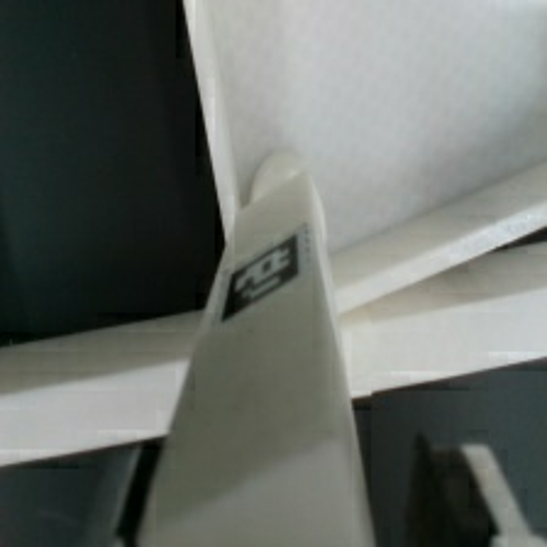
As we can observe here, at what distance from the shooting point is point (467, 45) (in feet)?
0.586

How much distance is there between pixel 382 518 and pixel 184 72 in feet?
0.590

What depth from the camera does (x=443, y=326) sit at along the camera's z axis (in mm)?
177

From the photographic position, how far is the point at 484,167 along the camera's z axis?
191mm

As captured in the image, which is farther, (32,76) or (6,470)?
(6,470)

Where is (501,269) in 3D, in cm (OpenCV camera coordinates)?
(10.7, 0.0, 18.5)

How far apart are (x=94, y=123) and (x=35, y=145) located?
28 millimetres

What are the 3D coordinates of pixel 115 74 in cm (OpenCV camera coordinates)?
(-7.2, -4.9, 17.4)

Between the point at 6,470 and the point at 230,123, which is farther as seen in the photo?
the point at 6,470

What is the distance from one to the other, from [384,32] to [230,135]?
0.075 m

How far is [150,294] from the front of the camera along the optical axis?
19.5cm

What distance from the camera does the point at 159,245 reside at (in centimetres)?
19.0

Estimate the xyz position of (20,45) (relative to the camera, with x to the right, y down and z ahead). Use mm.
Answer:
(-113, -55, 169)

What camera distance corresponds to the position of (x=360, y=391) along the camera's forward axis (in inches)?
7.09

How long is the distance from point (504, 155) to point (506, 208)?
22mm

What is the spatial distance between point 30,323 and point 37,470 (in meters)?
0.051

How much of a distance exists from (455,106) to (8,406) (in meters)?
0.218

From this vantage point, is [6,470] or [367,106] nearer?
[367,106]

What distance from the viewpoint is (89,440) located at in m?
0.176

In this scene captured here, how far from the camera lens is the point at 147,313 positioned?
0.646 feet

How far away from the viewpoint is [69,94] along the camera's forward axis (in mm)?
174
